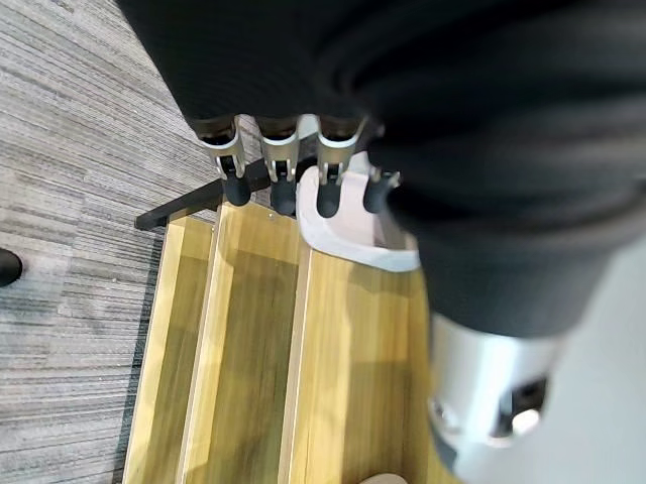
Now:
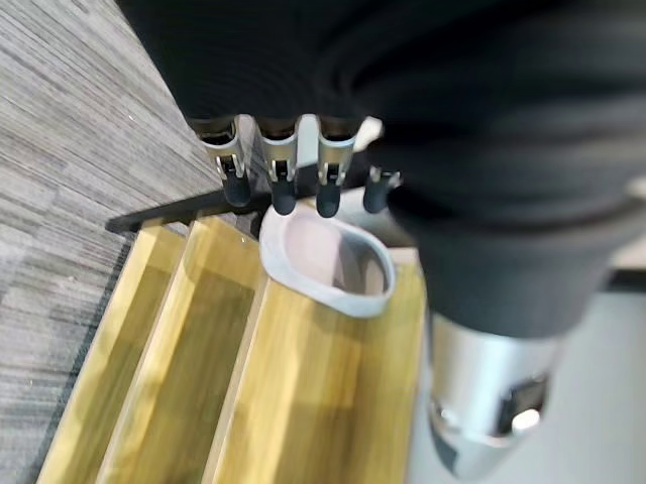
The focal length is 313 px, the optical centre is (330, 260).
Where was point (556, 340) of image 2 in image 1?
on the gripper
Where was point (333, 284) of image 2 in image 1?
[374, 244]
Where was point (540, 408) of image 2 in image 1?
on the gripper
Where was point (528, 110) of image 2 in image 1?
on the gripper
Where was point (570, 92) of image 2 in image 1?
on the gripper
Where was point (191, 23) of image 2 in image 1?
on the gripper
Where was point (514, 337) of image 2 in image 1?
on the gripper
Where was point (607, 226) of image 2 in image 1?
on the gripper
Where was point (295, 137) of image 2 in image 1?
on the gripper
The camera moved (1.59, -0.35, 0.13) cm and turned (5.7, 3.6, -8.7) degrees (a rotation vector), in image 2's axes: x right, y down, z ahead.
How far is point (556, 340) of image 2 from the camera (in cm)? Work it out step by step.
Match in image 1: it moves with the camera, so can't triangulate
Depth by eye ~ 5.6 cm
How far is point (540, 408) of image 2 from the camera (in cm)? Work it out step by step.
Match in image 1: it moves with the camera, so can't triangulate
Depth by eye ~ 6.3 cm
